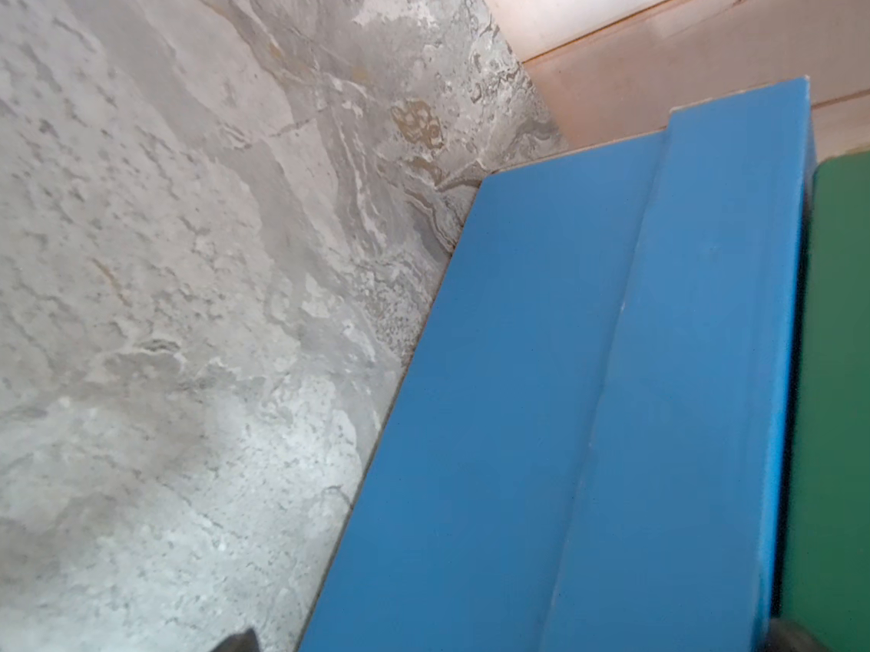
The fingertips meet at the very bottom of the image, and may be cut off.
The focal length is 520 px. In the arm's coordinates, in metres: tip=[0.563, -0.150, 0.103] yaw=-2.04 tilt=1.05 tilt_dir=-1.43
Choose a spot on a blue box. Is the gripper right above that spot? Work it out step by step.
Blue box: pixel (584, 405)
Going straight down, the gripper lands at: (269, 561)
Error right in the image: about 0.041 m
Error up in the image: about 0.040 m
Image right, in the arm's axes = (cos(yaw), sin(yaw)) = (cos(-2.04), sin(-2.04)) = (-0.452, -0.892)
Image up, in the arm's axes = (-sin(yaw), cos(yaw)) = (0.892, -0.452)
Move = error right * image right + error up * image up = 0.041 * (-0.452, -0.892) + 0.040 * (0.892, -0.452) = (0.017, -0.055) m
New position = tip + move = (0.563, -0.150) + (0.017, -0.055) = (0.580, -0.205) m
Length of the move = sqrt(0.017^2 + (-0.055)^2) = 0.058 m
Lined up (within 0.02 m)? 0.058 >= 0.02, so no
